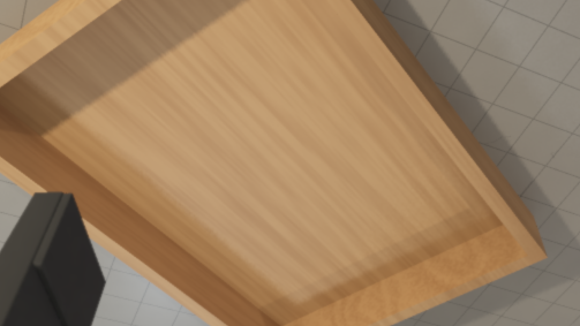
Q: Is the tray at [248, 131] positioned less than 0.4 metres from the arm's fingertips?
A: yes
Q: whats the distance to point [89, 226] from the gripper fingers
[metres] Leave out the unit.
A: 0.241
